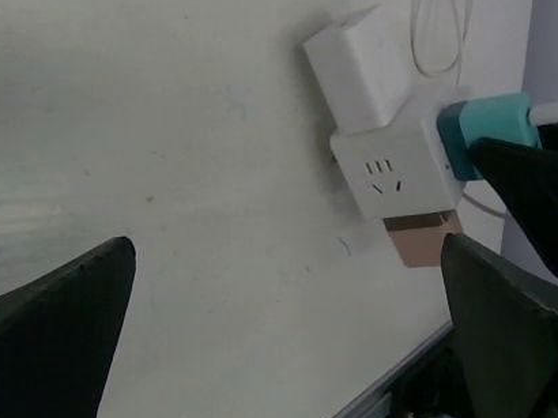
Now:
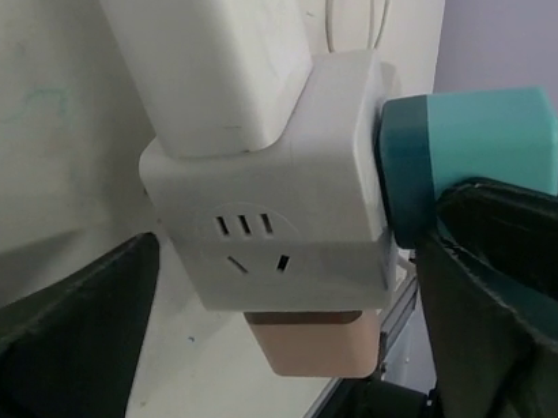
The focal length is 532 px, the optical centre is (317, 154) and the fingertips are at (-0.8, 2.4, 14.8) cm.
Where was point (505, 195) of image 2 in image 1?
[496, 144]
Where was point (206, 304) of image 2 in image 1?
[364, 214]
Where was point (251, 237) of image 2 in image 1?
[382, 173]
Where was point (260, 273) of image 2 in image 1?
[388, 193]
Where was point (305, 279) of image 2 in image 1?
[410, 195]
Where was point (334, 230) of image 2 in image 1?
[418, 166]
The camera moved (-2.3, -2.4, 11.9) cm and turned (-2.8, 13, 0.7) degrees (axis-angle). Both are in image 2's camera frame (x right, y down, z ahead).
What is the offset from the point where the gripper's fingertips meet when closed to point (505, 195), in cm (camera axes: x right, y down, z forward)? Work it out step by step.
In image 1: (496, 144)
Lens distortion: small
With the camera's turn undone = (496, 144) rotated by (2.8, -13, -0.7) degrees = (369, 118)
Parallax in x = 369 - 505 = -136 px
Pixels from centre = 369 - 317 = 52 px
Depth = (focal length * move right - pixels from centre * move ahead) / parallax = (532 * (-2.3) - 52 * 11.9) / (-136) = (-1223.6 - 618.8) / (-136) = -1842.4 / (-136) = 13.5 cm
Right of the camera = (x - centre x) * depth / focal length = (505 - 317) * 13.5 / 532 = 4.8 cm
Down from the camera = (y - centre y) * depth / focal length = (195 - 154) * 13.5 / 532 = 1.0 cm
Offset = (right, down, depth) - fingertips = (4.8, 1.0, 13.5) - (-0.8, 2.4, 14.8) = (5.6, -1.4, -1.3) cm
Between the fingers? no
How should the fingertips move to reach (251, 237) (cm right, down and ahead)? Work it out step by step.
In image 1: (382, 173)
Lens distortion: small
With the camera's turn undone = (382, 173) rotated by (2.8, -13, -0.7) degrees = (261, 147)
Parallax in y = 147 - 237 = -90 px
Pixels from centre = 147 - 154 = -7 px
Depth = (focal length * move down - pixels from centre * move ahead) / parallax = (532 * (-2.4) - (-7) * 11.9) / (-90) = (-1276.8 - (-83.3)) / (-90) = -1193.5 / (-90) = 13.3 cm
Right of the camera = (x - centre x) * depth / focal length = (251 - 317) * 13.3 / 532 = -1.7 cm
Down from the camera = (y - centre y) * depth / focal length = (237 - 154) * 13.3 / 532 = 2.1 cm
Offset = (right, down, depth) - fingertips = (-1.7, 2.1, 13.3) - (-0.8, 2.4, 14.8) = (-0.9, -0.3, -1.5) cm
Between the fingers? maybe
